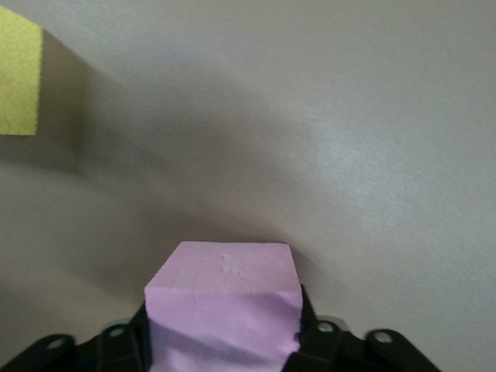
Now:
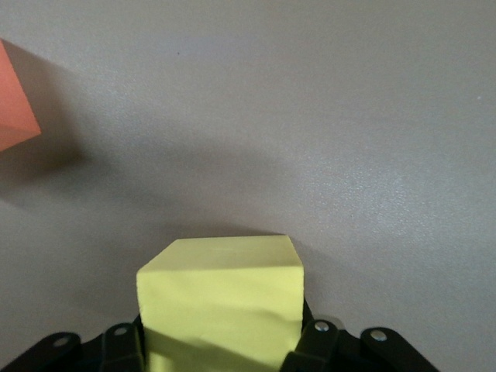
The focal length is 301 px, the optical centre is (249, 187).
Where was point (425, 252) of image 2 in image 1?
[165, 62]
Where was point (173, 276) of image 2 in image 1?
moved
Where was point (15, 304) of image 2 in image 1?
out of view
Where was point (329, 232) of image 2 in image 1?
[72, 24]
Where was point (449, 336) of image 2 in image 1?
[178, 154]
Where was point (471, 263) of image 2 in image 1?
[210, 82]
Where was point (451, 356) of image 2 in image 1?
[178, 174]
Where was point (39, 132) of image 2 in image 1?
out of view
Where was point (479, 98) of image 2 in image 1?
out of view
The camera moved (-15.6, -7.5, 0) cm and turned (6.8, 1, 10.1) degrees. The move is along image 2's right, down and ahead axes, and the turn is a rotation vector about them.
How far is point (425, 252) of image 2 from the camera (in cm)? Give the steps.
Match in image 1: (165, 62)
Lens distortion: small
With the camera's turn undone = (165, 62) rotated by (-6.8, -1, -10.1) degrees = (146, 118)
Disparity in x = 146 - 425 = -279 px
Pixels from centre = 146 - 249 = -103 px
Depth = (focal length * move right - pixels from centre * move ahead) / disparity = (301 * (-15.6) - (-103) * 0) / (-279) = (-4695.6 - 0) / (-279) = -4695.6 / (-279) = 16.8 cm
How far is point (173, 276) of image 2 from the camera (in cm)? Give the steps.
Match in image 1: it moved, so can't triangulate
Depth ≈ 10.9 cm
